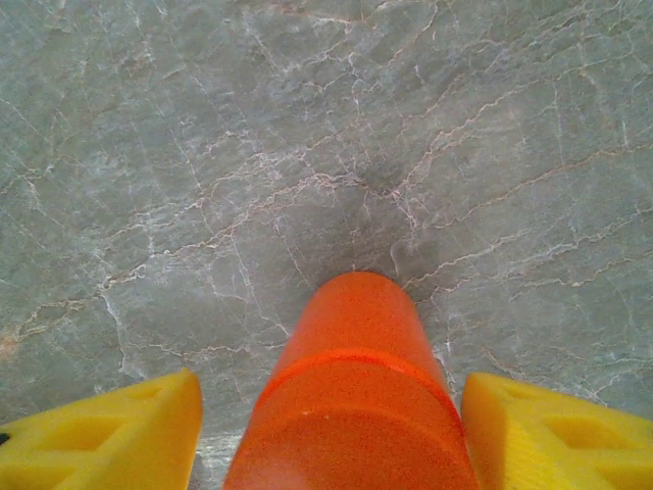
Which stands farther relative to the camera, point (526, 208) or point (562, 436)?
point (526, 208)

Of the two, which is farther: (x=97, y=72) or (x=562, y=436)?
(x=97, y=72)

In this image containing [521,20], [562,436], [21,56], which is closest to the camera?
[562,436]

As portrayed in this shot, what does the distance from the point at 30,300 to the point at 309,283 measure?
0.14 metres

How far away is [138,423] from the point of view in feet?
0.22

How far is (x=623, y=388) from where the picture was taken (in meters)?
0.17

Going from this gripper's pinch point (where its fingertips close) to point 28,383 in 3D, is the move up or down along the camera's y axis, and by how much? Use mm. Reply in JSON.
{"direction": "down", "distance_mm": 37}

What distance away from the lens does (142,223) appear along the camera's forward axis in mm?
184

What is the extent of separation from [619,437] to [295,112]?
0.15 m

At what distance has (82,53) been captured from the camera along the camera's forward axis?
0.17 m

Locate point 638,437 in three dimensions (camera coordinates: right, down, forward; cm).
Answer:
(4.9, 3.1, 6.3)

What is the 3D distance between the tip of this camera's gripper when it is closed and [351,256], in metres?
0.09

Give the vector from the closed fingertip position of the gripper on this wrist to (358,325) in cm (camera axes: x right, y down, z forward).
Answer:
(0.7, -1.2, 1.6)

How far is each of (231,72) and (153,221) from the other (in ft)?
0.25

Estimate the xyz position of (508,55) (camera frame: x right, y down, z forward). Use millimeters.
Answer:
(72, -75, 160)

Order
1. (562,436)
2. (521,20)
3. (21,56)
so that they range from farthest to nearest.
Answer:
1. (21,56)
2. (521,20)
3. (562,436)

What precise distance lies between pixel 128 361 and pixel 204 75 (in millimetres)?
140

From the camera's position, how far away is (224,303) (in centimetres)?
18.5

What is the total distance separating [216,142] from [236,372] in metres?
0.11

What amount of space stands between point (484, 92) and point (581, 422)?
13.2 centimetres

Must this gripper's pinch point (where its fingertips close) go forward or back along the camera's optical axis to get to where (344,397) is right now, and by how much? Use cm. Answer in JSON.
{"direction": "back", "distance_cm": 1.9}

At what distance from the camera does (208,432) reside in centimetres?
19.6

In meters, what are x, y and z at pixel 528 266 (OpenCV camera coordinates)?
(0.085, 0.011, 0.170)

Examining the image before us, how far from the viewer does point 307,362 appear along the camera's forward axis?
0.309 feet

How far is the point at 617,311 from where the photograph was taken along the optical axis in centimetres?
16.9

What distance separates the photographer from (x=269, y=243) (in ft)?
0.59
